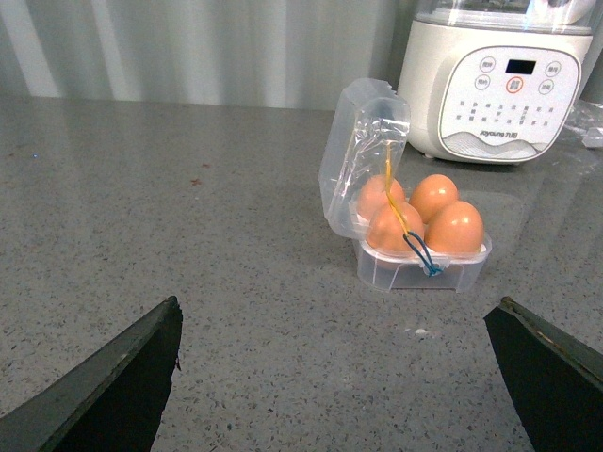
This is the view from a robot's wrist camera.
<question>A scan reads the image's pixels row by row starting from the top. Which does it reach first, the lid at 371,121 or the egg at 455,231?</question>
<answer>The lid.</answer>
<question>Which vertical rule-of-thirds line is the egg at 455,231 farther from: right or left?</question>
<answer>Left.</answer>
